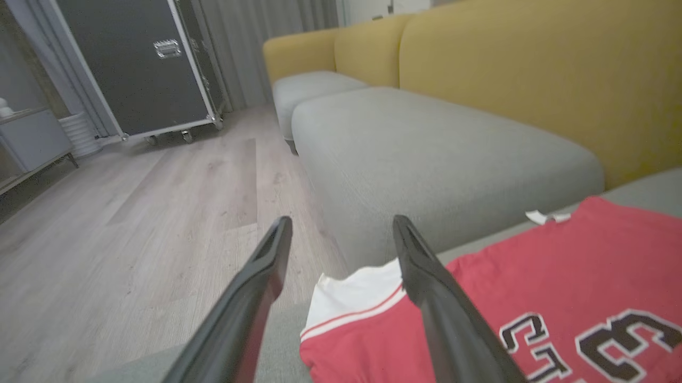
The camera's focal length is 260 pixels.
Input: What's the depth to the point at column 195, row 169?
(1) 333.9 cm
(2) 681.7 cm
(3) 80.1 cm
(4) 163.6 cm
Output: (4)
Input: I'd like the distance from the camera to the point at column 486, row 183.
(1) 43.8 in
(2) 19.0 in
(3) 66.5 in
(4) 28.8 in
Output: (2)
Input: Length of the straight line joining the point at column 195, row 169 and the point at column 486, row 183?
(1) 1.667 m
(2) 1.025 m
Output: (1)
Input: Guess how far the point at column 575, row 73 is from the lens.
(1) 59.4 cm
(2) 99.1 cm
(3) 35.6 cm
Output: (1)
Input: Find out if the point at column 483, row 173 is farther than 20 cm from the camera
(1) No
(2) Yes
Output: (2)
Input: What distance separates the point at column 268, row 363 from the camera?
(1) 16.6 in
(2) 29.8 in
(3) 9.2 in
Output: (3)
